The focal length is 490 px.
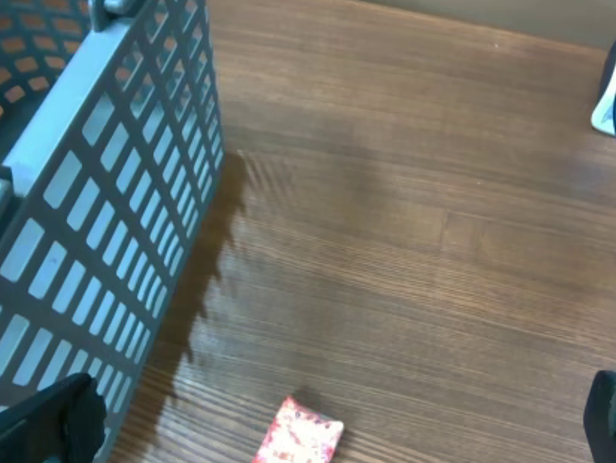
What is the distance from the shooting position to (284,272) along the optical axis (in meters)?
0.46

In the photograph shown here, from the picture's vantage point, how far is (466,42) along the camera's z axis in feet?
1.91

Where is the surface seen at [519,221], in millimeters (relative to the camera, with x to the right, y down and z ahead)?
(211, -10, 466)

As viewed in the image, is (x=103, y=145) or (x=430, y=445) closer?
(x=103, y=145)

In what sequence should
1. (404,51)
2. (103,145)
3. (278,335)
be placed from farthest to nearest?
(404,51)
(278,335)
(103,145)

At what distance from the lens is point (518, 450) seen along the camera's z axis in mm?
372

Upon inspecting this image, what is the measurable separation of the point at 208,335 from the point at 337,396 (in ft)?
0.41

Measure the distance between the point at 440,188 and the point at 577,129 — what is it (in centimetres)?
18.1

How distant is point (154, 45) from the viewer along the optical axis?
0.28m

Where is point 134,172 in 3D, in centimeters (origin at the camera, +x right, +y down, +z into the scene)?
(-10.0, -3.4, 28.9)

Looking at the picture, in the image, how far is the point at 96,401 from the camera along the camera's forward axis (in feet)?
0.33

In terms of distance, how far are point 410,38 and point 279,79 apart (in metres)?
0.17

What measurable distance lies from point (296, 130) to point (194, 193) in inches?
6.69

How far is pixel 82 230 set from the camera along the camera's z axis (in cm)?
24.9

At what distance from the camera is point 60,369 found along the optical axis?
26.1 centimetres

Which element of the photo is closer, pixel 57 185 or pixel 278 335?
pixel 57 185

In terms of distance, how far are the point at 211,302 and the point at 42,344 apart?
0.21 metres

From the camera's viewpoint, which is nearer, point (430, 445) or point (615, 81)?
point (430, 445)

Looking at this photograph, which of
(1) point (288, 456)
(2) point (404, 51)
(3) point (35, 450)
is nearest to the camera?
(3) point (35, 450)

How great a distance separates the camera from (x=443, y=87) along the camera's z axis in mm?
551

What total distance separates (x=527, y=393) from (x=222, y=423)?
0.828 ft

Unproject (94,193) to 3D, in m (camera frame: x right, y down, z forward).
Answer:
(-0.107, -0.019, 0.252)

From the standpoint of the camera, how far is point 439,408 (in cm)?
39.1
